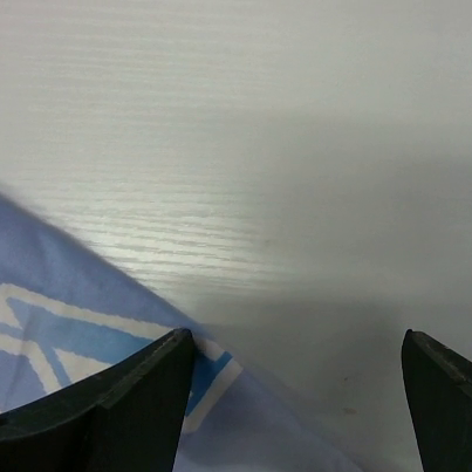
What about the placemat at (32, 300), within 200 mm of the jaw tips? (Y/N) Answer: Y
